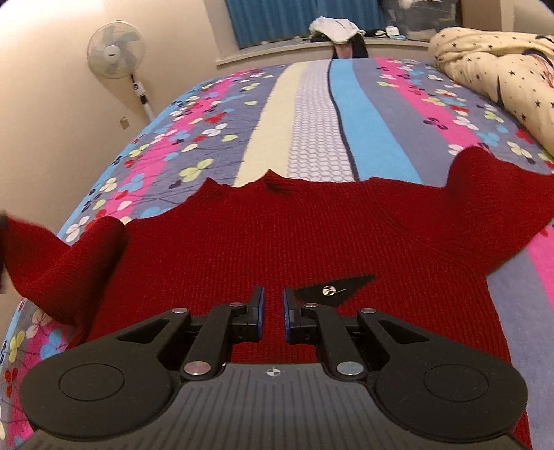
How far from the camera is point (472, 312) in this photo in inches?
6.82

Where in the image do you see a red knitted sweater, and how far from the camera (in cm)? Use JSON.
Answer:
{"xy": [277, 235], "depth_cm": 29.7}

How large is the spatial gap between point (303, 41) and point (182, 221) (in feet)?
6.326

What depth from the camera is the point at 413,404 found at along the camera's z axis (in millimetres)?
40

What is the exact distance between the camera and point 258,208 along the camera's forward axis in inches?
13.34

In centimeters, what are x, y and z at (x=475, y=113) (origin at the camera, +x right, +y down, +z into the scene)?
(56.3, -33.1, 50.9)

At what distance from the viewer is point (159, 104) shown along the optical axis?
1.705 meters

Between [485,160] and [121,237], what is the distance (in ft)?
1.652

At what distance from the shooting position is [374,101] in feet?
1.977

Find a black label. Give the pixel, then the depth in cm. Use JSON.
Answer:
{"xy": [334, 287], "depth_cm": 23.8}

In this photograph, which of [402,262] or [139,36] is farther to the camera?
[139,36]

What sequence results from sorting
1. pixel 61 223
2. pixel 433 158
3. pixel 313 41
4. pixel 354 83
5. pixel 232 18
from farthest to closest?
pixel 232 18 → pixel 313 41 → pixel 61 223 → pixel 354 83 → pixel 433 158

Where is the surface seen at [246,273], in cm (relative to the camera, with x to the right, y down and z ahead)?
(-2.9, 4.4, 26.9)

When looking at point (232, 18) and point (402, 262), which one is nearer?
point (402, 262)

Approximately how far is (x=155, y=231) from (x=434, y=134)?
21.66 inches

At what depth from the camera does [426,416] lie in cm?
3.6

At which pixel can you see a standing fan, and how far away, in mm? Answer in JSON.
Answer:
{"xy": [115, 52], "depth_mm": 1128}

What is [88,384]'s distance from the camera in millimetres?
41

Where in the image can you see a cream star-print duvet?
[491,62]

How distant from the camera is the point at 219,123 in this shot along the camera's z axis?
2.154 ft

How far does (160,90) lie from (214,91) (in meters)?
1.030
